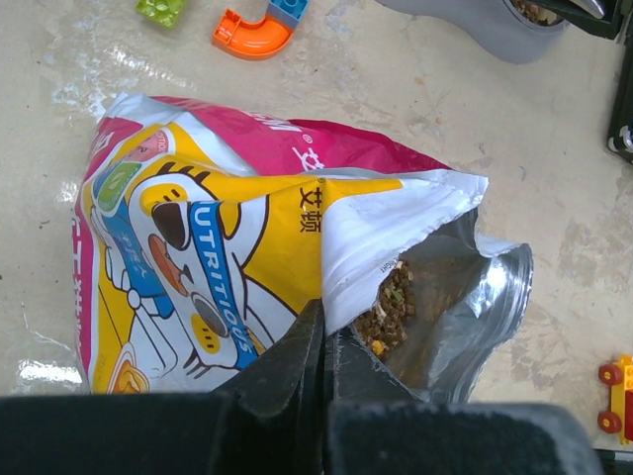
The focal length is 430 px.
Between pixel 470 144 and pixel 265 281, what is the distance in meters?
0.416

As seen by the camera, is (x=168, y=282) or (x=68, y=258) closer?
(x=168, y=282)

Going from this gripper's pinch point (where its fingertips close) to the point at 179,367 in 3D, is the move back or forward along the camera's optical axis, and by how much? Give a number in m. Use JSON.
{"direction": "forward", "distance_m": 0.060}

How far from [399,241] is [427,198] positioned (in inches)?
1.08

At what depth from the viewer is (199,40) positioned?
1.363 feet

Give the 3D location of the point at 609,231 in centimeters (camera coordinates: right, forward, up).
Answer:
(41.5, 56.5, 0.9)

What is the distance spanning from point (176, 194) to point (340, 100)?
0.314 m

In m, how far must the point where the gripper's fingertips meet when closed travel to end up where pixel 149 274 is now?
0.106

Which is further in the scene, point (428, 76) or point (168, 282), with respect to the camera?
point (428, 76)

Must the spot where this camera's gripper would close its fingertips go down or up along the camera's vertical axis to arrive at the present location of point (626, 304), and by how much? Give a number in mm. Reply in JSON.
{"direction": "down", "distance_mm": 71}

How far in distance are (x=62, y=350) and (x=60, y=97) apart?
0.217 meters

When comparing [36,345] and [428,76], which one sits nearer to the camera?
[36,345]

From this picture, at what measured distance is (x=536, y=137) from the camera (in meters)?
0.531

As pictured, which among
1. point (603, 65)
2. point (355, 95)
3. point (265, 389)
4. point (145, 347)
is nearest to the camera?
point (265, 389)

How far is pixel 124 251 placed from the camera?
223mm

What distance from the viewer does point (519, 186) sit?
521 mm

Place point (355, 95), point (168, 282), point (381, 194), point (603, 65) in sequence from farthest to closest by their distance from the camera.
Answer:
1. point (603, 65)
2. point (355, 95)
3. point (168, 282)
4. point (381, 194)

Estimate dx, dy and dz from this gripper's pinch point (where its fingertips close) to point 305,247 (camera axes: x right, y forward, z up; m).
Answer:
(-0.008, 0.005, 0.022)

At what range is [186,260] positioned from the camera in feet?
0.599

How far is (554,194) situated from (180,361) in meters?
0.516

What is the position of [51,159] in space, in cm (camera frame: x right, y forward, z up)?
(-22.4, 37.9, 6.6)

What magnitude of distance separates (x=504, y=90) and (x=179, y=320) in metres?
0.490

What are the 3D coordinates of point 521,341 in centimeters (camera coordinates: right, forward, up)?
(26.0, 51.6, -13.2)

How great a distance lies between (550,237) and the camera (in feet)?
1.751

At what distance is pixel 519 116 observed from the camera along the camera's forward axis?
20.64 inches

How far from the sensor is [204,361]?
0.198 metres

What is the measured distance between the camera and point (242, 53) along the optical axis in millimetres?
417
